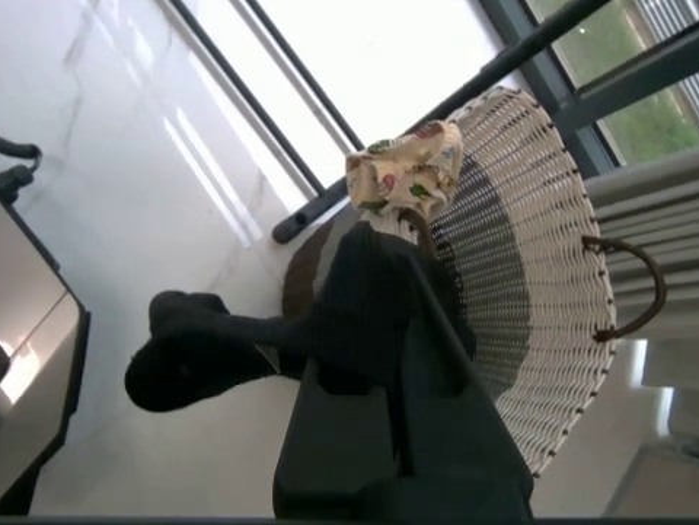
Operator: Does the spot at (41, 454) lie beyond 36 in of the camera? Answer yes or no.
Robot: No
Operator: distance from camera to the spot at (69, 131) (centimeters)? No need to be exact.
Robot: 78 cm
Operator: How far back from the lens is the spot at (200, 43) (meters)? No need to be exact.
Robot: 0.91 m
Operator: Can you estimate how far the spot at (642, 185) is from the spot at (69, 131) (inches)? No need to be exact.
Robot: 46 in
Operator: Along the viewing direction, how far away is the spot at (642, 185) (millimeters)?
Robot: 1068 mm
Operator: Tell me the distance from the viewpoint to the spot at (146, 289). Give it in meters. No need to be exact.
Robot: 0.83 m
